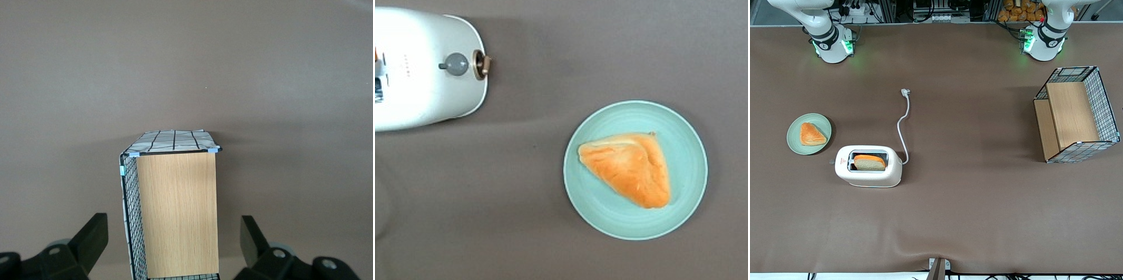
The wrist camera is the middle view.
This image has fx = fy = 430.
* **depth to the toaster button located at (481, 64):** 57.7 cm
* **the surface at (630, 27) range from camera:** 57.4 cm
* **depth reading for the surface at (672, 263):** 62.2 cm
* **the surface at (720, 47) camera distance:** 55.7 cm
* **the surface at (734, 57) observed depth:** 55.6 cm
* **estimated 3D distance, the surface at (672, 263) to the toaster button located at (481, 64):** 39.2 cm
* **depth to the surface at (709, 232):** 60.4 cm
